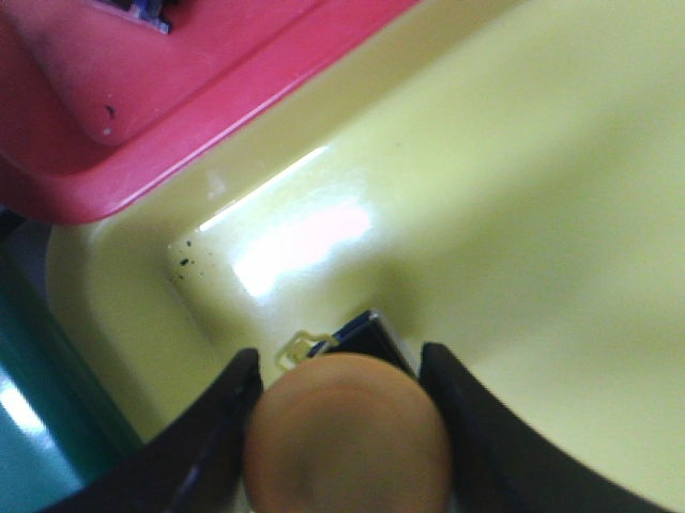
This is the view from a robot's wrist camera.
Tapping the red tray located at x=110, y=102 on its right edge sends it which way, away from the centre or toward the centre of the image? away from the centre
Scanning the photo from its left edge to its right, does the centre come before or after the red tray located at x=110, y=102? after
